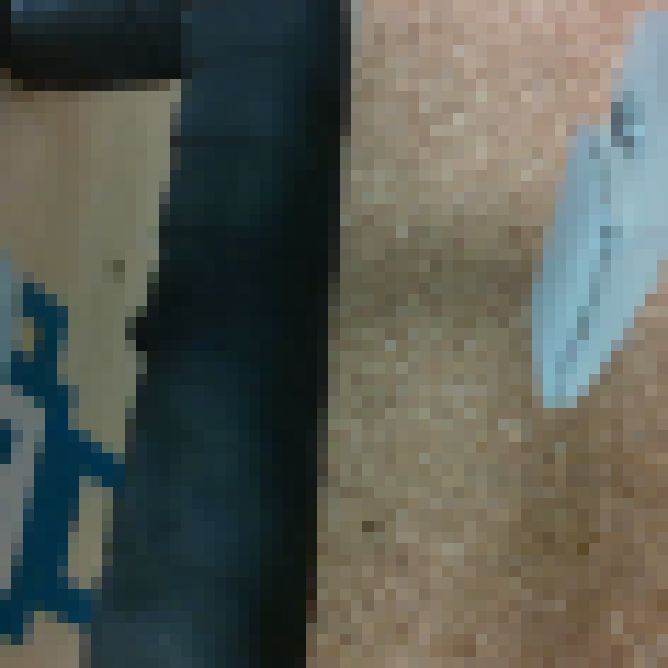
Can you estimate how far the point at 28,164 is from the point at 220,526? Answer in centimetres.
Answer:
11.4 cm
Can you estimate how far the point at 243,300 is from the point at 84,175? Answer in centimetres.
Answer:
9.9 cm
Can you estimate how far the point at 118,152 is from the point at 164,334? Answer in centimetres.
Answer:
10.9 cm
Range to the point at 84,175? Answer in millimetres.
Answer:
267 mm
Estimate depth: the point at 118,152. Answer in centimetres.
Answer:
28.0 cm
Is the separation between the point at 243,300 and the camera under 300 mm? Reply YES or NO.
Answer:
YES
